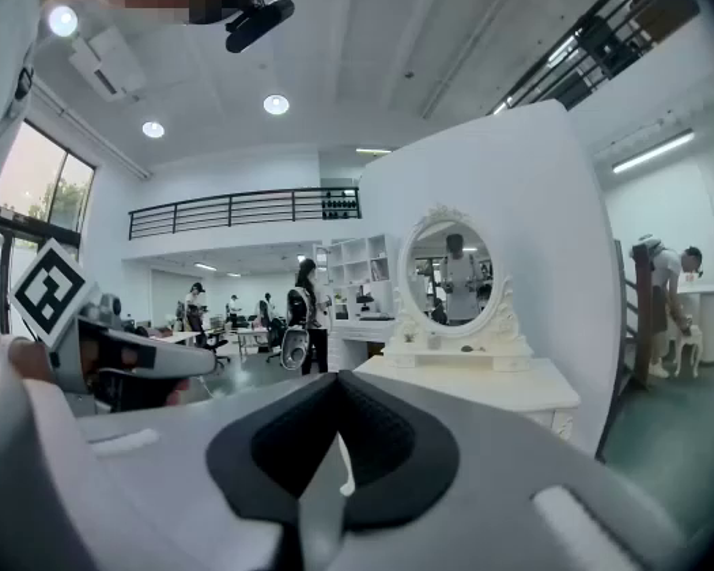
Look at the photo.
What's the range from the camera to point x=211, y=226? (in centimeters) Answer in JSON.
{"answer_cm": 380.2}
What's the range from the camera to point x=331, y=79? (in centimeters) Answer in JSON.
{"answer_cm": 299.7}
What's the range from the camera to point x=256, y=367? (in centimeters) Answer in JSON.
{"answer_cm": 312.4}
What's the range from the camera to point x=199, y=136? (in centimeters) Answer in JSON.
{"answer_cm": 325.7}
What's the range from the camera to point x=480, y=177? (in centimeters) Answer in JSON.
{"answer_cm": 123.7}
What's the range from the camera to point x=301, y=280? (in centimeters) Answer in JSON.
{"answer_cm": 220.2}
